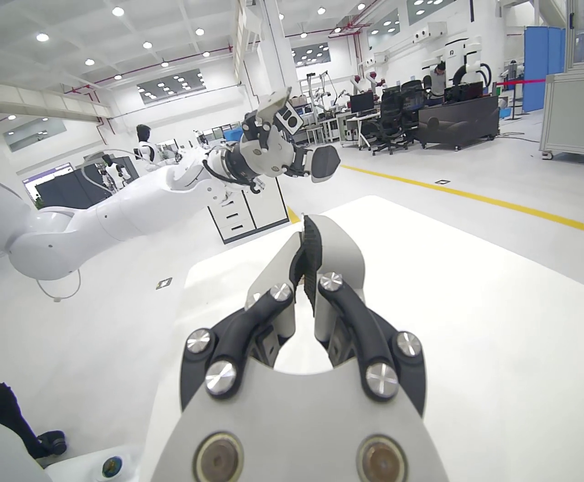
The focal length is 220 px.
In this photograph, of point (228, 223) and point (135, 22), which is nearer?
point (228, 223)

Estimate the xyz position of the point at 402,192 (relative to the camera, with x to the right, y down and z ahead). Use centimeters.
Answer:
(120.5, -38.9, 229.9)

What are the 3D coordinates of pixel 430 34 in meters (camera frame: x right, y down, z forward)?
(3.115, -4.316, 4.463)

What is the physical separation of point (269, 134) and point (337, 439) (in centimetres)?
28.8

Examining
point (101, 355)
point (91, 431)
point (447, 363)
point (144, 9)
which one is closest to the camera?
point (447, 363)

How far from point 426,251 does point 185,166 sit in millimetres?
458

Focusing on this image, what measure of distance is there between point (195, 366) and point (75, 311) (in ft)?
9.99

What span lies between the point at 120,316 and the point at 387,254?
230.6 centimetres

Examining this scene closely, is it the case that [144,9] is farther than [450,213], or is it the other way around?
[144,9]

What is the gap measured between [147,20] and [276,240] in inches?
221.58

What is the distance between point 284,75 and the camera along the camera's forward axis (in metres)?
4.53

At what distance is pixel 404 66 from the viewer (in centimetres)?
541.2

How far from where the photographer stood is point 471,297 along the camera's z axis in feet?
0.94

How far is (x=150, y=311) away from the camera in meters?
1.77

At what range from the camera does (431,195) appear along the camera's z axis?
2.08 metres

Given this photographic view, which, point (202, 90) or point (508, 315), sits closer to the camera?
point (508, 315)

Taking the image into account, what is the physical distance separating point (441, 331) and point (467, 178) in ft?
8.66

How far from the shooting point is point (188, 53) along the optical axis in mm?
5510

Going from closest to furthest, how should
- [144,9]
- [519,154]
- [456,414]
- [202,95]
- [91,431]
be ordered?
1. [456,414]
2. [91,431]
3. [519,154]
4. [144,9]
5. [202,95]

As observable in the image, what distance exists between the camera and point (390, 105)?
3729 mm

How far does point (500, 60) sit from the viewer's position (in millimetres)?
4010

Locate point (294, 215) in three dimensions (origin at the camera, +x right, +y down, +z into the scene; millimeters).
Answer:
(57, -159, 2532)

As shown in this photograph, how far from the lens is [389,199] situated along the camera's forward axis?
88.70 inches
